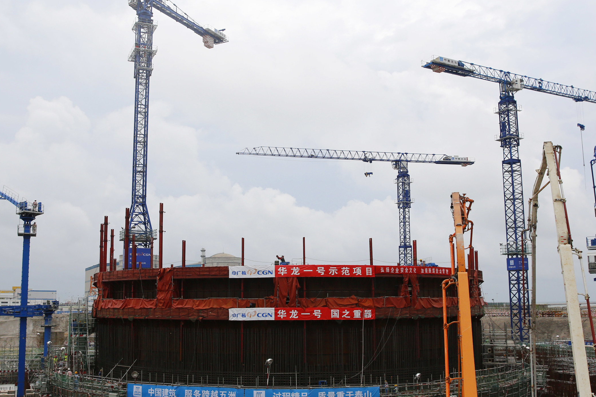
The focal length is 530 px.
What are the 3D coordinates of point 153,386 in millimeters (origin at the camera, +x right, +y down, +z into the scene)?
(-8851, 11525, 31691)

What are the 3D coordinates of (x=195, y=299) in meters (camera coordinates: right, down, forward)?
(-7.05, 6.97, 35.96)

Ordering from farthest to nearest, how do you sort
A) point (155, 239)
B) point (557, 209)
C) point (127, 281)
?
1. point (155, 239)
2. point (127, 281)
3. point (557, 209)

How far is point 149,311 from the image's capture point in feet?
121

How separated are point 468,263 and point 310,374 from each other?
1642 cm

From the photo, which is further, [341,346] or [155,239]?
[155,239]

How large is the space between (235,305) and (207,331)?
9.82 feet

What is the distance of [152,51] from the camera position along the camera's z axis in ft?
227

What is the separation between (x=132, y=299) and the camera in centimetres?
3817

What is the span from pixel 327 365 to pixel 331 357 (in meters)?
0.57

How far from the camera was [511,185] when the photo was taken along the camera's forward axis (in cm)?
6658

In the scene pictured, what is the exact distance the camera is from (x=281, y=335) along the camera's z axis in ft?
113

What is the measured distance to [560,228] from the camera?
22152mm

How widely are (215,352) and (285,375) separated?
4927 millimetres

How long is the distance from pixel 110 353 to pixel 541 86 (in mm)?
70322

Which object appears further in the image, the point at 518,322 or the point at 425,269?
the point at 518,322

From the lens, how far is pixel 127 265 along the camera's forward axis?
55.4 meters

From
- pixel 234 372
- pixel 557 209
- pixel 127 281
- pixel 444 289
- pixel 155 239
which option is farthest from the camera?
pixel 155 239

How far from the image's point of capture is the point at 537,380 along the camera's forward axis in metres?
49.0

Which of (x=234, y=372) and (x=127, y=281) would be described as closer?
(x=234, y=372)

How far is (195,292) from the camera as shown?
37114mm

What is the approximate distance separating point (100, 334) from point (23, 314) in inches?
320

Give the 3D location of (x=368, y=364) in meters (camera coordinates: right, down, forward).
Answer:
(4.59, 11.02, 34.91)
